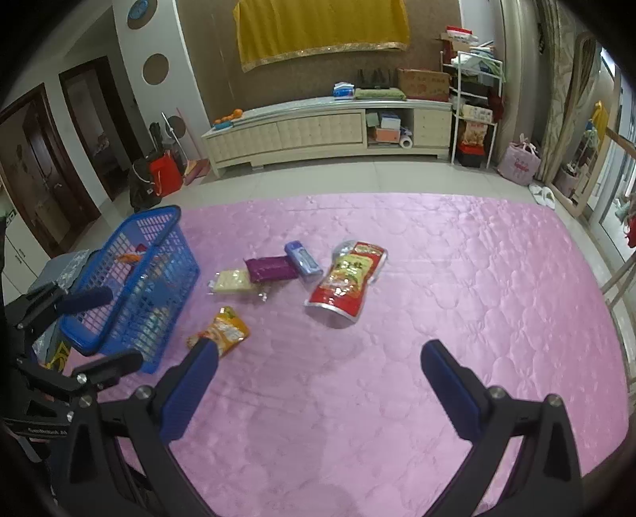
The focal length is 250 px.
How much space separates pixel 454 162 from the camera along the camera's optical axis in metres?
1.408

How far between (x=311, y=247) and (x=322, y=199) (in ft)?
0.470

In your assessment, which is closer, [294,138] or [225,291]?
[225,291]

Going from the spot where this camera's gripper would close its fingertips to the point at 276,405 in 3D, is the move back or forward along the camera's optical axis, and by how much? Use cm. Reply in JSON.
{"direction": "forward", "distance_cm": 12.1}

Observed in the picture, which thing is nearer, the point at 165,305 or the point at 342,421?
the point at 342,421

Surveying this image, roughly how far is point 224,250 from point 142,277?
0.195m

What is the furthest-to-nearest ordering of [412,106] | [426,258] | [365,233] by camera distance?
[412,106]
[365,233]
[426,258]

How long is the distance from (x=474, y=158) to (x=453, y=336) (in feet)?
5.245

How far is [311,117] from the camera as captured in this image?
1321mm

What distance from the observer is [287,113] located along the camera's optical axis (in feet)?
4.291

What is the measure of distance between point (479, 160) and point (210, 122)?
214.6cm

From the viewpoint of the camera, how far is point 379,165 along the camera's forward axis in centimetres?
144.4

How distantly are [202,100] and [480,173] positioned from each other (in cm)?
223.1

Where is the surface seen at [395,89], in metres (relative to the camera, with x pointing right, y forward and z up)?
(0.493, 1.198, 1.166)

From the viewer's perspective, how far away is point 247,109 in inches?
63.15

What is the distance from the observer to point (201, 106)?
1525 mm

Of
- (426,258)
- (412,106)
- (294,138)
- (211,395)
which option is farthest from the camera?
(294,138)

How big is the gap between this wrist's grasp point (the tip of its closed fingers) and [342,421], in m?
0.166

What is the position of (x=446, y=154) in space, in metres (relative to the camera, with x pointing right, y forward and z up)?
(0.894, 1.397, 0.814)

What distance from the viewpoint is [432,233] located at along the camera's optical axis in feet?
1.288

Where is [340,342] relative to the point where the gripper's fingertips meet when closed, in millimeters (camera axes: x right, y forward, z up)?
(25, 165, -53)

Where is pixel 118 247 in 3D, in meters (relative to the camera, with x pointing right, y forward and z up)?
(-0.382, 0.347, 0.044)

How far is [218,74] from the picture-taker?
133.0cm

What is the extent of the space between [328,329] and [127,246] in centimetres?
41.0

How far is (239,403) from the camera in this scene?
0.837 feet

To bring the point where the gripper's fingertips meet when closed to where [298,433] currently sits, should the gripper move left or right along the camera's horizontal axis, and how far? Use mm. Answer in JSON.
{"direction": "left", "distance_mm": 24}

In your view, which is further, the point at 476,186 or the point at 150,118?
the point at 150,118
